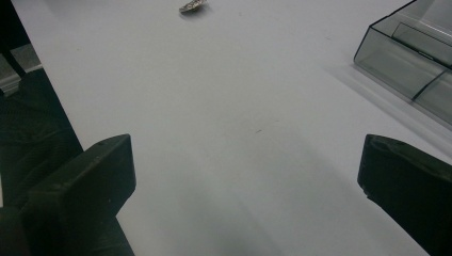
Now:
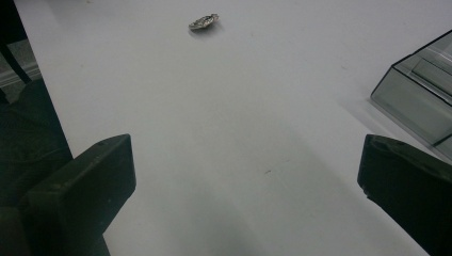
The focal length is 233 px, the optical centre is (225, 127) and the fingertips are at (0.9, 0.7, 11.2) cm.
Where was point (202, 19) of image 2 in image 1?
[191, 2]
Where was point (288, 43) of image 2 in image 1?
[274, 20]
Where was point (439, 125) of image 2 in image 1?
[417, 79]
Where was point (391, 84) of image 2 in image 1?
[372, 46]
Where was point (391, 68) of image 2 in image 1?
[370, 29]
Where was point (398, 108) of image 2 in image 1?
[380, 68]
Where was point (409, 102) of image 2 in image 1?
[389, 61]
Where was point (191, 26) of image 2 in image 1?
[181, 9]
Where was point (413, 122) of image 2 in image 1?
[394, 80]
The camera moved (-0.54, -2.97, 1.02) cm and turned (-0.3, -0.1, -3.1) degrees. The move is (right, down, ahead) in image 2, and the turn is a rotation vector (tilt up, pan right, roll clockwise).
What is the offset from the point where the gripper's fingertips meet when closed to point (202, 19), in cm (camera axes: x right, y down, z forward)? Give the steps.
Match in image 1: (191, 2)
Lens distortion: small
With the camera's turn undone = (191, 2) rotated by (0.3, 0.1, 3.1) degrees = (198, -1)
Shift in y = -1 - 19 = -20 px
Pixels from centre = -1 - 127 = -128 px
Depth = (focal length × move down - pixels from centre × move ahead) / shift = (233 × (-2.97) - (-128) × 1.02) / (-20) = (-692.01 - (-130.56)) / (-20) = -561.45 / (-20) = 28.1 cm
Right of the camera = (x - centre x) × depth / focal length = (202 - 225) × 28.1 / 233 = -2.8 cm
Down from the camera = (y - centre y) × depth / focal length = (19 - 127) × 28.1 / 233 = -13.0 cm
From the fingertips = (right, down, depth) - fingertips = (-2.8, -13.0, 28.1) - (0.9, 0.7, 11.2) = (-3.7, -13.7, 16.9) cm
Is that point where the fingertips would close? no
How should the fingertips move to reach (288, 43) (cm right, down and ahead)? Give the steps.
Match in image 1: (274, 20)
Lens distortion: small
With the camera's turn undone = (274, 20) rotated by (0.3, 0.1, 3.1) degrees = (280, 21)
Shift in y = 21 - 43 = -22 px
Pixels from centre = 21 - 127 = -106 px
Depth = (focal length × move down - pixels from centre × move ahead) / shift = (233 × (-2.97) - (-106) × 1.02) / (-22) = (-692.01 - (-108.12)) / (-22) = -583.89 / (-22) = 26.5 cm
Right of the camera ≈ 7.2 cm
Down from the camera ≈ -9.7 cm
From the fingertips = (right, down, depth) - fingertips = (7.2, -9.7, 26.5) - (0.9, 0.7, 11.2) = (6.3, -10.4, 15.3) cm
Is that point where the fingertips would close? no
